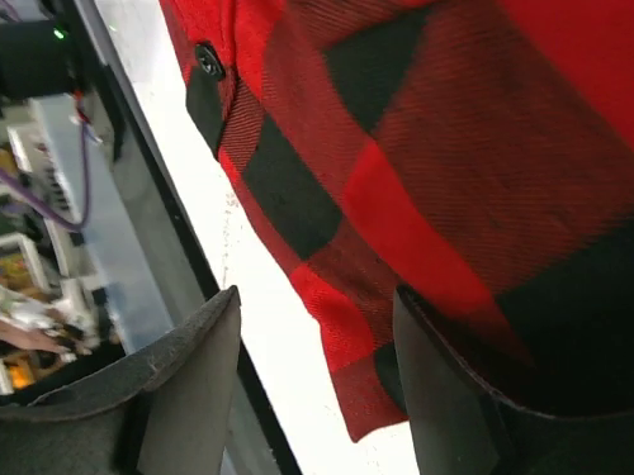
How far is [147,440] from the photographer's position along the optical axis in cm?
7.2

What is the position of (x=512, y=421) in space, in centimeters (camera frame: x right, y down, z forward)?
(2.4, 2.3, 6.1)

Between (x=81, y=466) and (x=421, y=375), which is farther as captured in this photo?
(x=421, y=375)

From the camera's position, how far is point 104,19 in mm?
349

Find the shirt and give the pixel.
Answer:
[467, 119]

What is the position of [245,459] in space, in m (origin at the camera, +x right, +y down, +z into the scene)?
(-0.056, 0.173, 0.387)

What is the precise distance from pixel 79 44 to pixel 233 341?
14.29 inches

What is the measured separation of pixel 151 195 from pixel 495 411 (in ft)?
1.152

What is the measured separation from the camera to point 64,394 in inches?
3.08

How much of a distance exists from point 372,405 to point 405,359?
36mm

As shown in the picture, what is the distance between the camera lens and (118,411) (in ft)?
0.214

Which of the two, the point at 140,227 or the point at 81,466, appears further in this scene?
the point at 140,227

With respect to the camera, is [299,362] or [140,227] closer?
[299,362]

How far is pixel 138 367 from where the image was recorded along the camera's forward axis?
0.089 metres

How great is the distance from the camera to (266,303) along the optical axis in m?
0.255

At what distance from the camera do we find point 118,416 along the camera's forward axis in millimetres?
63

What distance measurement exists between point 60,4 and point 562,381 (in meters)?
0.461

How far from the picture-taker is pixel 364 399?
164 mm
